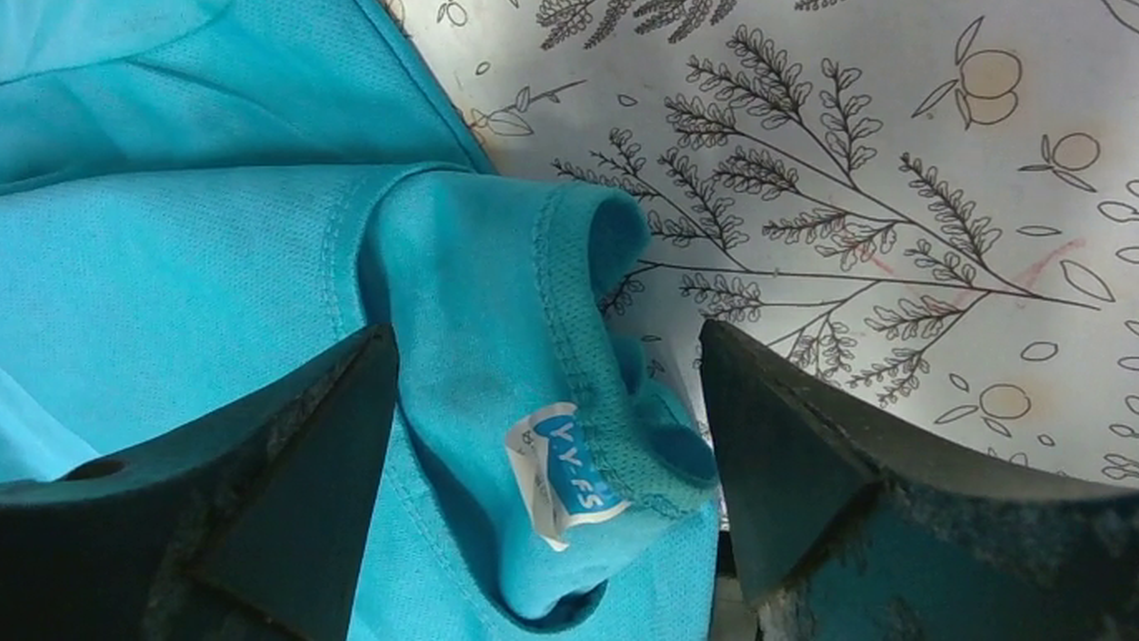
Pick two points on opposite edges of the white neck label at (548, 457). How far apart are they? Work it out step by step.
Physical size ≈ 2.4 cm
Opposite edges: (526, 418), (586, 523)
Size in the image = √((586 − 526)² + (523 − 418)²) = 121 px
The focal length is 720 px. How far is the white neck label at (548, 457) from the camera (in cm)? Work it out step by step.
Depth = focal length × physical size / size in the image = 720 × 2.4 / 121 = 14.3 cm
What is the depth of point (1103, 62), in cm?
11.9
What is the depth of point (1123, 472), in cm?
14.6
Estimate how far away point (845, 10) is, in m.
0.132
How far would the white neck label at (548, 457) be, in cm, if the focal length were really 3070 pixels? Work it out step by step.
Depth = focal length × physical size / size in the image = 3070 × 2.4 / 121 = 60.9 cm
